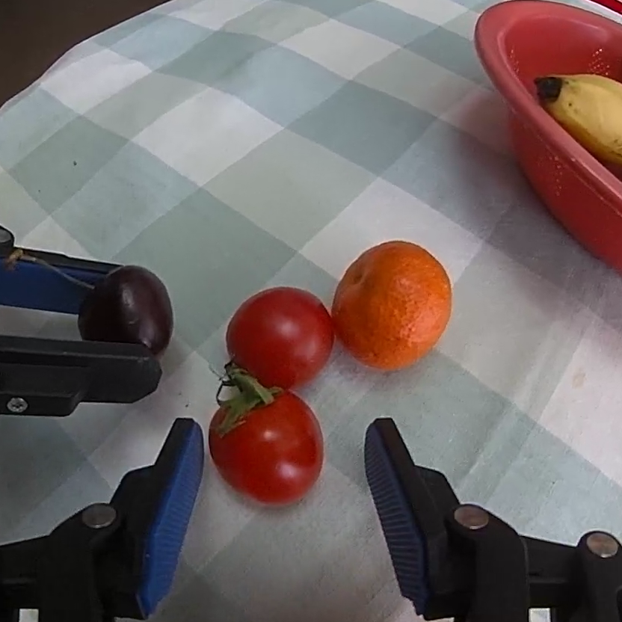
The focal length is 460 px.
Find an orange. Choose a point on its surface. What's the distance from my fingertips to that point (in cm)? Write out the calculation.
Where the fingertips would meet: pixel (285, 440), depth ≈ 12.9 cm
Orange: pixel (393, 296), depth ≈ 12.3 cm
Forward = object depth - fingertip depth = 12.3 - 12.9 = -0.6 cm
Right of the fingertips ≈ 3.0 cm
Down from the fingertips ≈ -4.1 cm
Straight-line distance = √(forward² + right² + down²) = √((-0.6)² + 3.0² + (-4.1)²) = 5.1 cm
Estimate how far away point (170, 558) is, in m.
0.083
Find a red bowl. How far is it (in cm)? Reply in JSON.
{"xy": [522, 39], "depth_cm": 17.6}
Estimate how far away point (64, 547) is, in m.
0.067
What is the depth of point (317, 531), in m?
0.125
